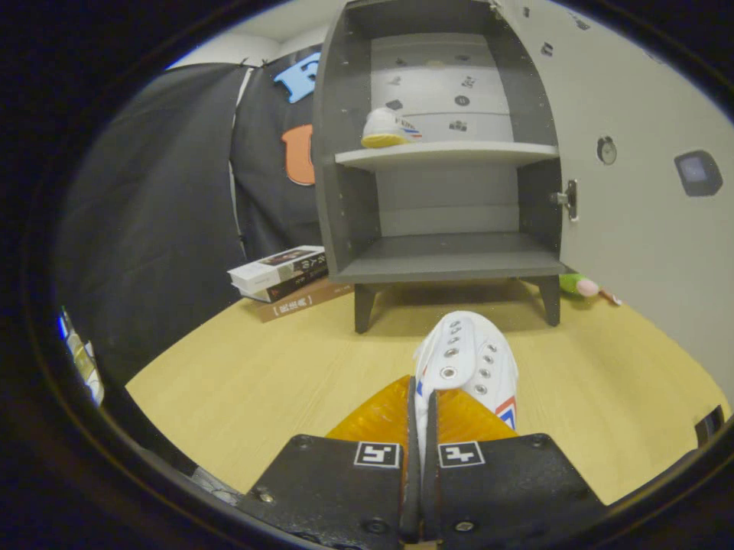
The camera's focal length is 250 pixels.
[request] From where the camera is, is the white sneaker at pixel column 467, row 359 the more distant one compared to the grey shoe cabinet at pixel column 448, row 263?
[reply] no
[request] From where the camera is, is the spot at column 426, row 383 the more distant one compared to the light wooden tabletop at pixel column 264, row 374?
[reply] no
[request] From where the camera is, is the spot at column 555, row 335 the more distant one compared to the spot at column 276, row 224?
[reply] no
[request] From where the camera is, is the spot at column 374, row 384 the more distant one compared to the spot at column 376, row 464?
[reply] yes
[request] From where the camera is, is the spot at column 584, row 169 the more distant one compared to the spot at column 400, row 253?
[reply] no
